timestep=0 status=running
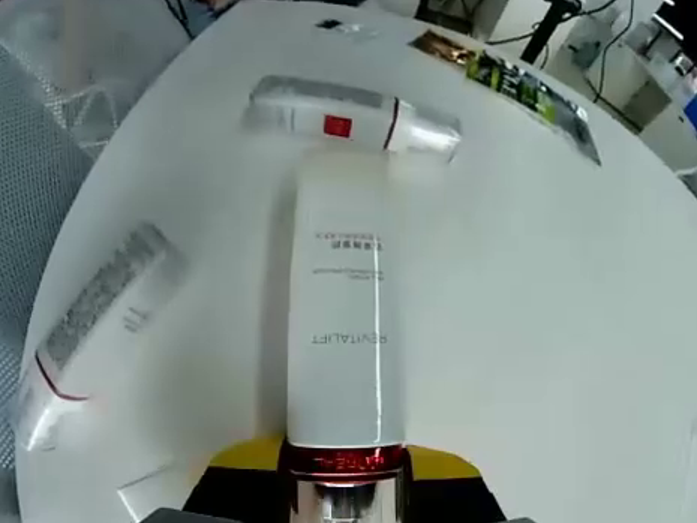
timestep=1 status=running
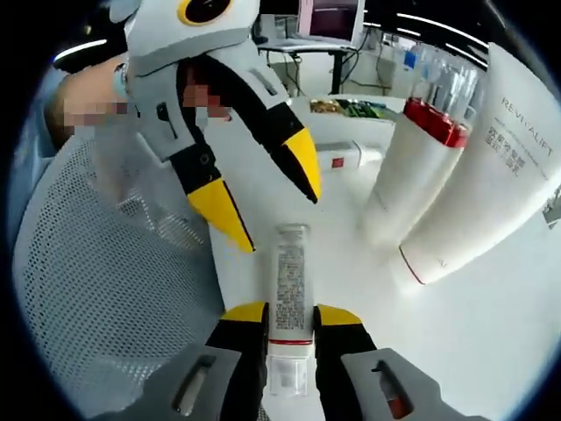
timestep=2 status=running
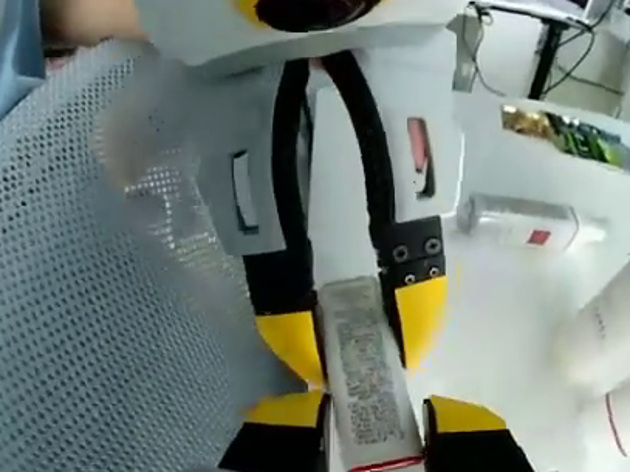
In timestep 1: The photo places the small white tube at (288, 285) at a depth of 4.5 inches.
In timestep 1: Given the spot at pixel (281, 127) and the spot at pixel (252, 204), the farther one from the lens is the spot at pixel (252, 204).
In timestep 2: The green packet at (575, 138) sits 11.5 inches from the camera.
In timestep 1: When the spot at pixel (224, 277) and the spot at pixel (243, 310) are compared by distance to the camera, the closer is the spot at pixel (243, 310).
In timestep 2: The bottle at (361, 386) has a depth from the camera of 4.3 inches.
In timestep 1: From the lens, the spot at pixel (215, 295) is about 5.8 inches away.
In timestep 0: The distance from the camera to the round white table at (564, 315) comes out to 6.2 inches.
